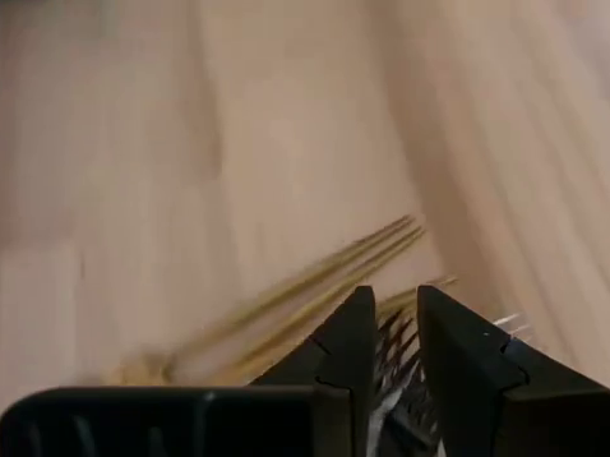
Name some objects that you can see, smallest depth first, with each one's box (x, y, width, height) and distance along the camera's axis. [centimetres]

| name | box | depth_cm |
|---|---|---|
| wooden skewer | [208, 227, 216, 159] | 21.7 |
| wooden skewer | [170, 216, 243, 147] | 23.3 |

